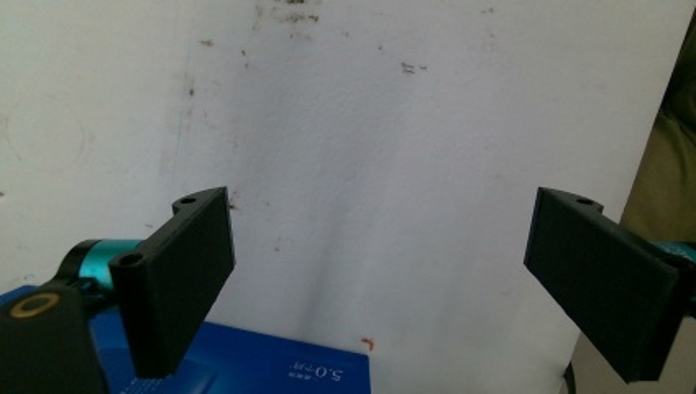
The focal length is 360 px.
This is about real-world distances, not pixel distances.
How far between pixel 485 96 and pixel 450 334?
162 mm

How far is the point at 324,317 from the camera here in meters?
0.25

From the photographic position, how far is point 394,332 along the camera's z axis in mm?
248

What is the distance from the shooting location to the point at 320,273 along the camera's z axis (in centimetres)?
24.2

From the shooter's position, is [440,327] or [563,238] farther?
[440,327]

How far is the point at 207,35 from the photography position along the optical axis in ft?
0.72

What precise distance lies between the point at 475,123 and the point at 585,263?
0.16m

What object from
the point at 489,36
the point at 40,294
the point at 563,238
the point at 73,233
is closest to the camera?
the point at 40,294

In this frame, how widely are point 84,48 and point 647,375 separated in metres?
0.30

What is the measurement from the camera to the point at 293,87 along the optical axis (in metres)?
0.22

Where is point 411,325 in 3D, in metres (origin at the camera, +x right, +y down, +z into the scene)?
(0.044, 0.089, 0.247)

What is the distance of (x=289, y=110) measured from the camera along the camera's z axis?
0.741ft

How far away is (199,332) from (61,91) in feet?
0.59

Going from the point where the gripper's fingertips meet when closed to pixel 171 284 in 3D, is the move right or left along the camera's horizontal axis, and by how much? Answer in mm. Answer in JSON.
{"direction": "left", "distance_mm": 44}

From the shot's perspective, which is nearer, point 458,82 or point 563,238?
point 563,238

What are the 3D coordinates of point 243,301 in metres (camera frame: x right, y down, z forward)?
(-0.072, 0.072, 0.246)

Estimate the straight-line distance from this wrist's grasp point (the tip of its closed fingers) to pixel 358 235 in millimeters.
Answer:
126

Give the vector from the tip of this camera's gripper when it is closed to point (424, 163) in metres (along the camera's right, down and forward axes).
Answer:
(0.039, -0.029, 0.117)

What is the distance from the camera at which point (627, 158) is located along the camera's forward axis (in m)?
0.23

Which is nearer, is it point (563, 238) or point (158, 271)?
point (158, 271)

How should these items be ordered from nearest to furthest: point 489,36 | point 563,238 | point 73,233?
point 563,238, point 489,36, point 73,233

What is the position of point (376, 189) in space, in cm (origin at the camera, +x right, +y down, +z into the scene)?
(1.8, -0.5, 23.3)

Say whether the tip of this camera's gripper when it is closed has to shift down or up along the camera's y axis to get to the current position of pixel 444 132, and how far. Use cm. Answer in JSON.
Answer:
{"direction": "up", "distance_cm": 4.9}

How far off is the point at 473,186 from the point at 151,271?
0.21 m

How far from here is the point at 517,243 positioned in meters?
0.24

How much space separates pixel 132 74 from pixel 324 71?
122mm

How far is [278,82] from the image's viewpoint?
224mm
